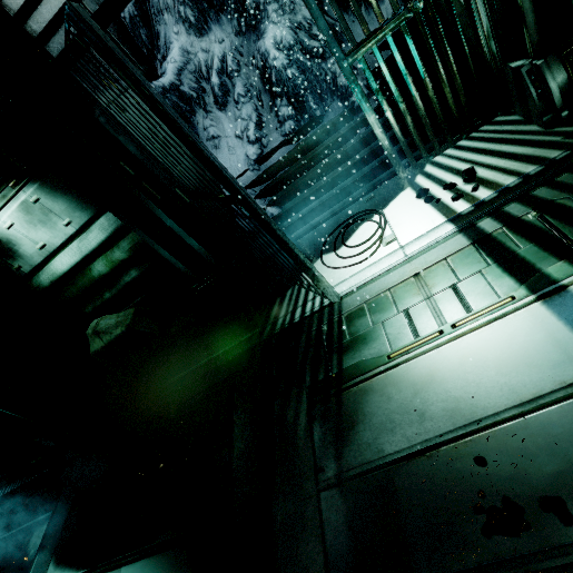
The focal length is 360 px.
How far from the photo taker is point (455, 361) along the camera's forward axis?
2.53m

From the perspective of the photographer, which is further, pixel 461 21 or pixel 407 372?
pixel 461 21

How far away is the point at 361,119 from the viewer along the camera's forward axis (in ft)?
15.2

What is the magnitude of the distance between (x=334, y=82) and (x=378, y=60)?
1215 mm

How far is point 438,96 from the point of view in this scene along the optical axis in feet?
14.3

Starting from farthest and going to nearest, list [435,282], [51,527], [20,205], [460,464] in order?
1. [51,527]
2. [20,205]
3. [435,282]
4. [460,464]

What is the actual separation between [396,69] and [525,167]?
224cm

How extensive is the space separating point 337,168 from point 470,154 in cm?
168

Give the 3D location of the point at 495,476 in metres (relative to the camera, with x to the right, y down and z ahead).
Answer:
(1.21, 1.10, 1.97)

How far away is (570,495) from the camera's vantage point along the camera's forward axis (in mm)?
1722

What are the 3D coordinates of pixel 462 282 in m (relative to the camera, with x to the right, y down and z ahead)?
(1.49, -0.04, 2.92)

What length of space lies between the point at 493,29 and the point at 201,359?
4.83 metres

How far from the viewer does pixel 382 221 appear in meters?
4.11

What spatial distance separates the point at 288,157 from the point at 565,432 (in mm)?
4404

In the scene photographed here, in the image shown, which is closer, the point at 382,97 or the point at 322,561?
the point at 322,561

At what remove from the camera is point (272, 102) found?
494 cm

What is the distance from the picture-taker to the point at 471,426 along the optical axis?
7.24 feet

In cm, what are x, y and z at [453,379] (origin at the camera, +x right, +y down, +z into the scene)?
(119, 67, 246)

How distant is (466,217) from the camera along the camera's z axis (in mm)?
3329

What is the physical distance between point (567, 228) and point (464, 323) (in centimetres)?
107

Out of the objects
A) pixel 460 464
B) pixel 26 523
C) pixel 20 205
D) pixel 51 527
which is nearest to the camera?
pixel 460 464

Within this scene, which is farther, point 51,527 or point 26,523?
point 26,523

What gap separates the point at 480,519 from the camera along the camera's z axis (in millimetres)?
1900
